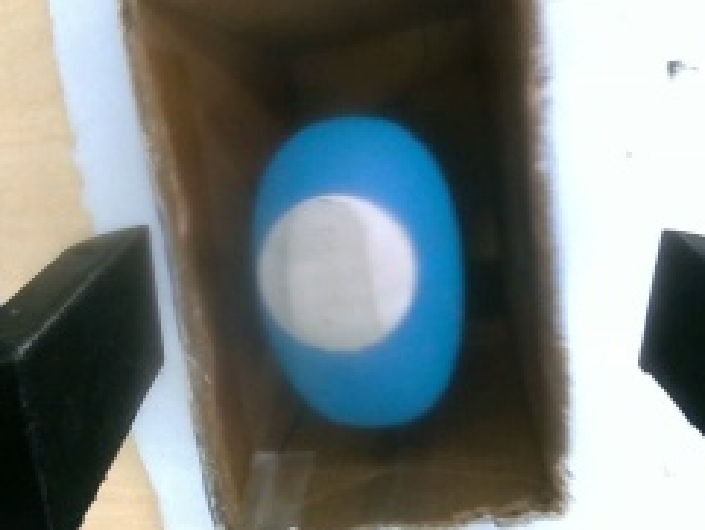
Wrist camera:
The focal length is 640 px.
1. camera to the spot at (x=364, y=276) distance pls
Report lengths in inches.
5.0 inches
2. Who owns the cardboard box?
Can't tell from the photo.
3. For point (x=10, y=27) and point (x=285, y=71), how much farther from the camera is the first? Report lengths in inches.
2.1 inches
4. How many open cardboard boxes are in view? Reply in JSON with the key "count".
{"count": 1}
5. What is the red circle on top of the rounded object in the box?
The circle on the rounded object isn't red; it's white or light grey.
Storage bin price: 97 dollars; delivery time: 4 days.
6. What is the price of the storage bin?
97 dollars
